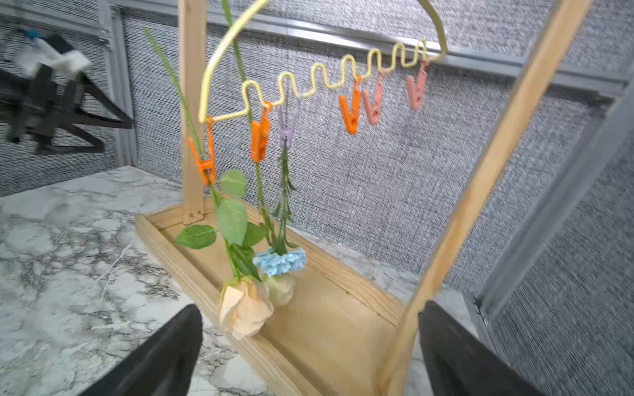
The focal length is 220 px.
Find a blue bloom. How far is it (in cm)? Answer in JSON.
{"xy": [279, 261], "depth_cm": 30.7}
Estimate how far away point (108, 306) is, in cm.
36.7
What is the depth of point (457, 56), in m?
0.408
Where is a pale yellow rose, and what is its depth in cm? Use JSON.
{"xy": [282, 289], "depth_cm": 35.5}
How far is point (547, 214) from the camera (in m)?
0.443
